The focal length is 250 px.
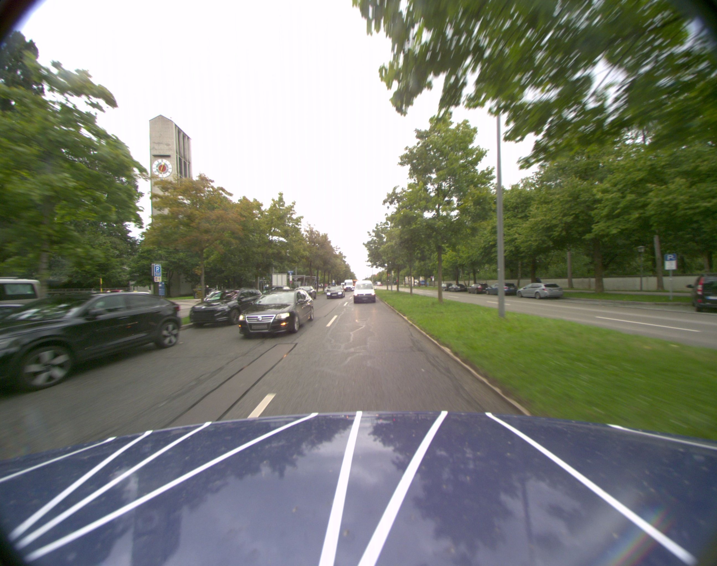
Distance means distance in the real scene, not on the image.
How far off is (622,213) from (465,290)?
24.8 meters

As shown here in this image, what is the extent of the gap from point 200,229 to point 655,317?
72.7 feet

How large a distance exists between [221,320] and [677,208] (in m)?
22.8

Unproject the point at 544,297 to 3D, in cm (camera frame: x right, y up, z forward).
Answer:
(1609, -104, 2195)

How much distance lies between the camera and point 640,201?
53.3 ft

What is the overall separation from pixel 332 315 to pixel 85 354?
9391 millimetres

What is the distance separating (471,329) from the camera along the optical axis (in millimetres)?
7164

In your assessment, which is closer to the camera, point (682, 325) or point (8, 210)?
point (8, 210)

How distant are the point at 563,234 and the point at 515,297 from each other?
24.6 ft

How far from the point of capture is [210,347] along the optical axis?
742cm

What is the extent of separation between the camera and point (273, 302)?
400 inches

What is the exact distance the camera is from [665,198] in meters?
13.3

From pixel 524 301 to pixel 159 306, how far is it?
23.8 meters

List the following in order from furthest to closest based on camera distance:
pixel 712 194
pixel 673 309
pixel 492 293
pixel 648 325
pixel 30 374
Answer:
pixel 492 293 > pixel 673 309 > pixel 712 194 > pixel 648 325 > pixel 30 374

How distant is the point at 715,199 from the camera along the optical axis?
1210cm

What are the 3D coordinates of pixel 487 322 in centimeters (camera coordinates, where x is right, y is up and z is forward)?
(389, -113, 768)

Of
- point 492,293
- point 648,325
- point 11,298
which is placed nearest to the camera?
point 648,325

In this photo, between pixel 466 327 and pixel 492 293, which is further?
pixel 492 293

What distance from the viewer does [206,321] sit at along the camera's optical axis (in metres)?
9.97

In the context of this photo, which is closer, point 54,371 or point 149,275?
point 54,371

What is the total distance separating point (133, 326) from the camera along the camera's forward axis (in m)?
5.84

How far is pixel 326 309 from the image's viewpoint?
54.5 ft

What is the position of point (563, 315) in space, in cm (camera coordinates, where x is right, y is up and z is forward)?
(1003, -145, 1244)
